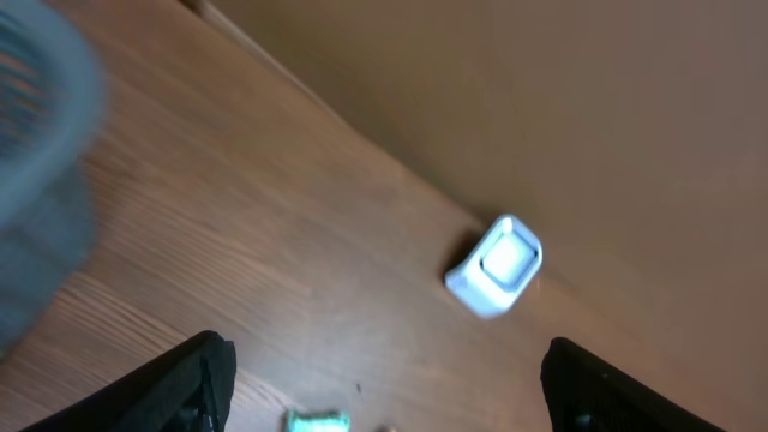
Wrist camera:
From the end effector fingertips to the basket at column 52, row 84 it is 242 millimetres.
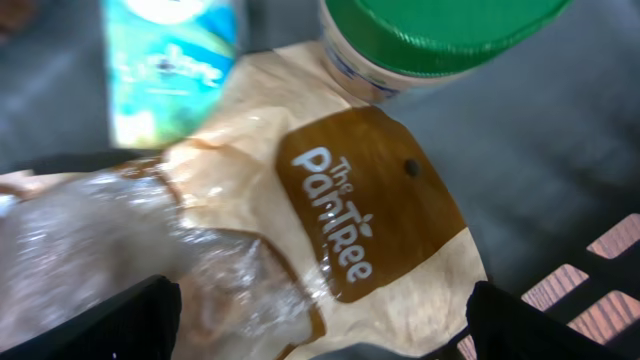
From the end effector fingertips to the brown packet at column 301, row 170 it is 49 millimetres.
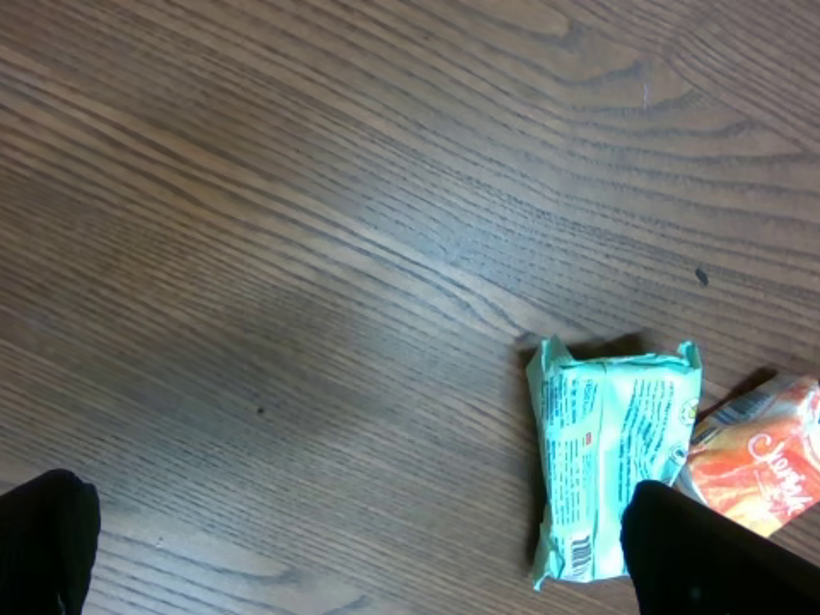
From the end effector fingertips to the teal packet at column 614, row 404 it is 183 millimetres.
